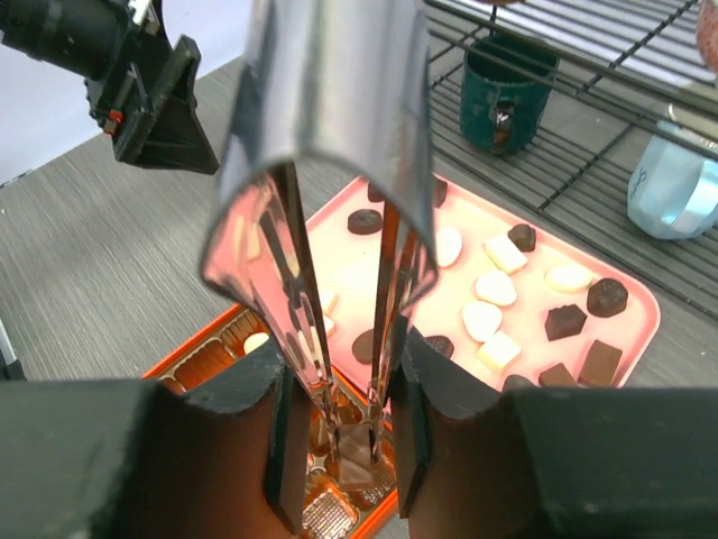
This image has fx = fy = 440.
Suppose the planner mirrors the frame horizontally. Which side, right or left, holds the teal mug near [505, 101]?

Left

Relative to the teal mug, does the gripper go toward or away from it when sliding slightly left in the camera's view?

Away from

